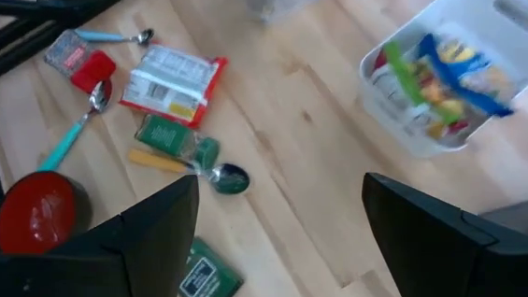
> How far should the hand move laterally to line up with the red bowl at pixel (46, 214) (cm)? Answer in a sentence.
For the fingers to line up with the red bowl at pixel (46, 214), the hand should shift 29.2cm to the left.
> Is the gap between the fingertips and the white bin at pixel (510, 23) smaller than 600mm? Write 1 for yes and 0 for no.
1
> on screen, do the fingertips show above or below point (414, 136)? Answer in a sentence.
In the camera image, the fingertips are below point (414, 136).
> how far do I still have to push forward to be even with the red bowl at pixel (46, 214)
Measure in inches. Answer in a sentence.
Looking down the gripper's axis, the fingertips are behind the red bowl at pixel (46, 214) by 9.5in.
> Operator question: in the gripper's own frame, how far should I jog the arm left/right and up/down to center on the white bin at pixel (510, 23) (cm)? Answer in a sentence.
It's 28.6cm to the right and 5.8cm up in the gripper's frame.
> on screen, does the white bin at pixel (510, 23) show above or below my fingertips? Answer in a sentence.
The white bin at pixel (510, 23) appears above the fingertips in the 2D image.
